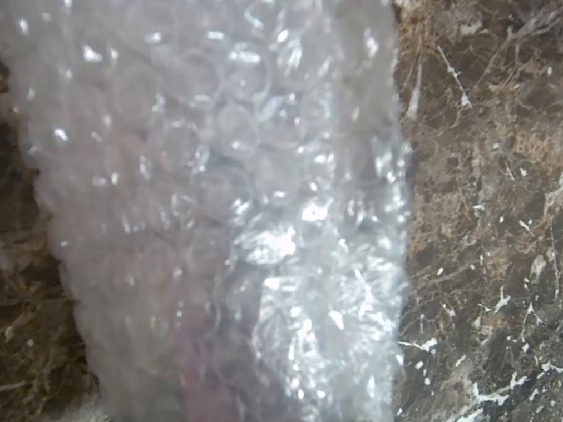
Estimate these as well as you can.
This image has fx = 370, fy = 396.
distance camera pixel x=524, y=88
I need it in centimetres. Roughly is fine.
22 centimetres.
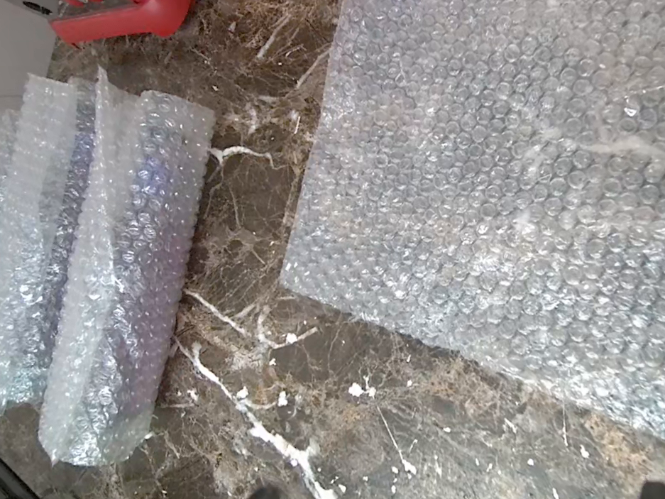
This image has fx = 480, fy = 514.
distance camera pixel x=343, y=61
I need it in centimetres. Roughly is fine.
34 centimetres.
